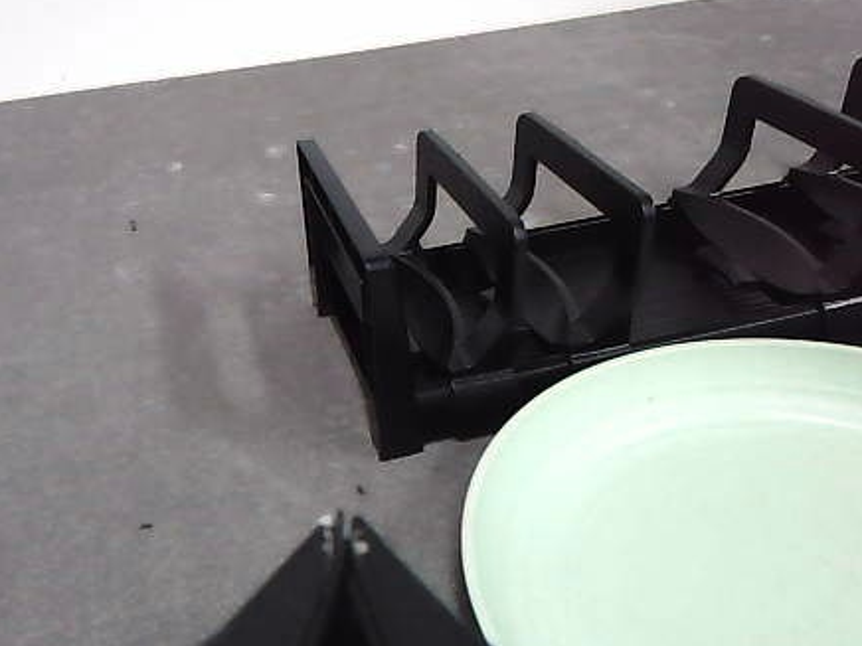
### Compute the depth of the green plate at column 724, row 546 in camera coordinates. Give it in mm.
Depth: 275mm.

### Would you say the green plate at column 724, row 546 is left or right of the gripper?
My answer: right.

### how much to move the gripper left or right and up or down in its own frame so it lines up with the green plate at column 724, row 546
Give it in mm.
You'd move 115mm right and 76mm down.

